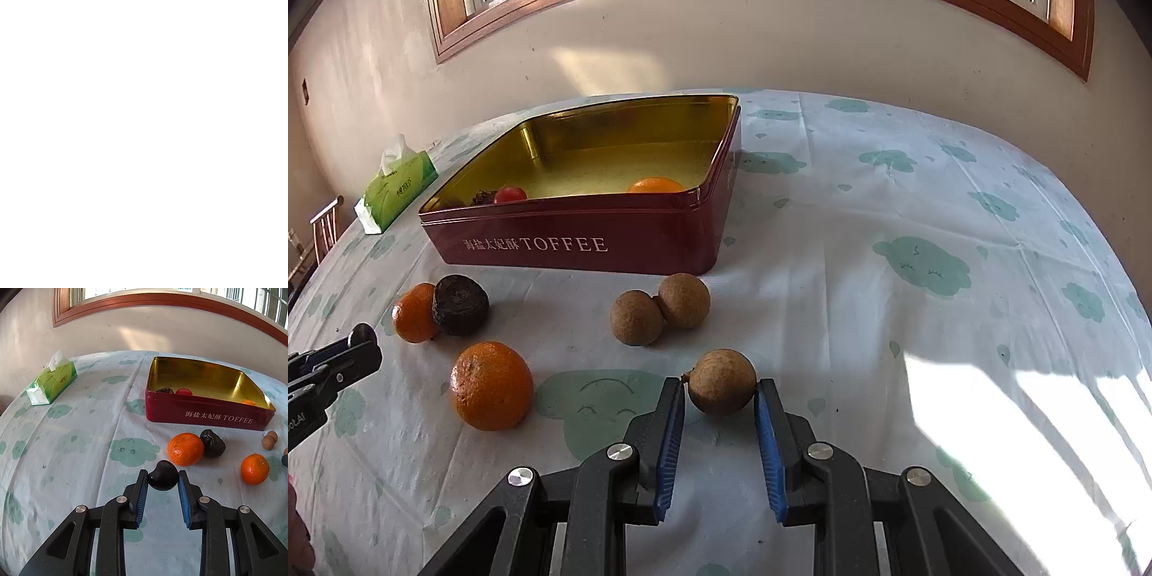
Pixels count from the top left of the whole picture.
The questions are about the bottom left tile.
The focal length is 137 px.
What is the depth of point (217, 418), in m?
0.198
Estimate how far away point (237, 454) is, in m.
0.178
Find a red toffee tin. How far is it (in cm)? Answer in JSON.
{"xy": [206, 414], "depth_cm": 19.3}
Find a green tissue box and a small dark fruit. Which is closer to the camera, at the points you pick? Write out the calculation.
Green tissue box: at (53, 383), depth ≈ 22.2 cm
Small dark fruit: at (163, 475), depth ≈ 10.9 cm
Compare the depths: 10.9 < 22.2
Closer to the camera: small dark fruit
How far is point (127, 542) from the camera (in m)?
0.102
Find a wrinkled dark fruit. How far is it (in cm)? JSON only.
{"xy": [213, 443], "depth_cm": 15.5}
